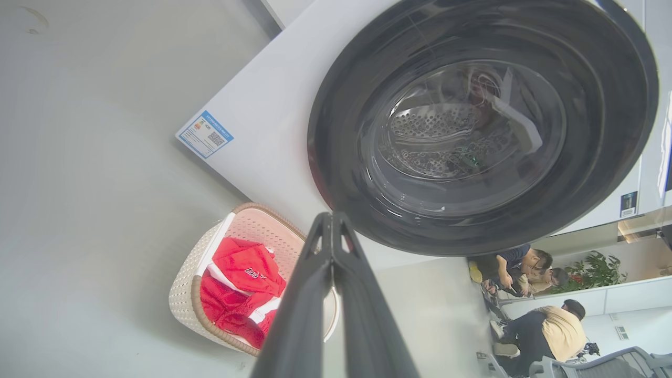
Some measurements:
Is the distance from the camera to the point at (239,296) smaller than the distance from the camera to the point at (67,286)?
no

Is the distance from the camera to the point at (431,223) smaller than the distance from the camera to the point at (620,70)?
no

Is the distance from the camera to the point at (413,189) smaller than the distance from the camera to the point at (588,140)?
no

